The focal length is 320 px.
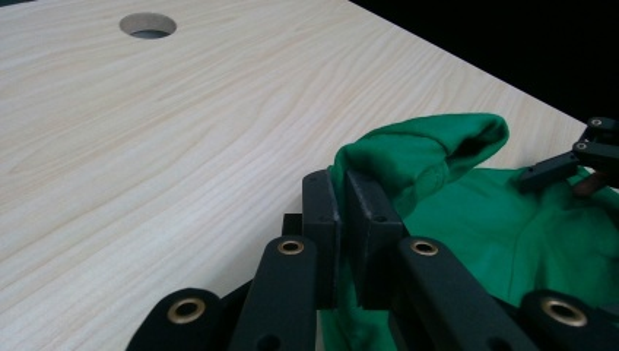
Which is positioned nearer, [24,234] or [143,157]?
[24,234]

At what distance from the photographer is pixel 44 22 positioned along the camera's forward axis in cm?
27.3

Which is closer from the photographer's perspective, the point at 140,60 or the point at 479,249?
the point at 479,249

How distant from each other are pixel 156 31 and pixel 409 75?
26.3cm

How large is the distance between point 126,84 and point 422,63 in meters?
0.30

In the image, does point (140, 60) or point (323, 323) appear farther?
point (140, 60)

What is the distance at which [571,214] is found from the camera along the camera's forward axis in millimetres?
236

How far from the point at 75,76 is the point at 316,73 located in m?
0.20

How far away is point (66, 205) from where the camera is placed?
0.18m

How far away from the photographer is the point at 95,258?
0.531 feet

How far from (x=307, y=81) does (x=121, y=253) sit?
0.674 ft

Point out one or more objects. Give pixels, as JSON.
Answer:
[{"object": "green fabric", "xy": [409, 155]}]

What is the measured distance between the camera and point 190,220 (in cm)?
18.5

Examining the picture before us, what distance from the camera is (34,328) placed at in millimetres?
139

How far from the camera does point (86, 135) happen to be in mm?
208

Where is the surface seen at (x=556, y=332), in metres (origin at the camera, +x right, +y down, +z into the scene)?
(0.040, 0.025, 0.051)

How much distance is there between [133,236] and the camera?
0.17m

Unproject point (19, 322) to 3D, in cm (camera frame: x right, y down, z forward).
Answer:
(-12.8, 6.5, 13.9)
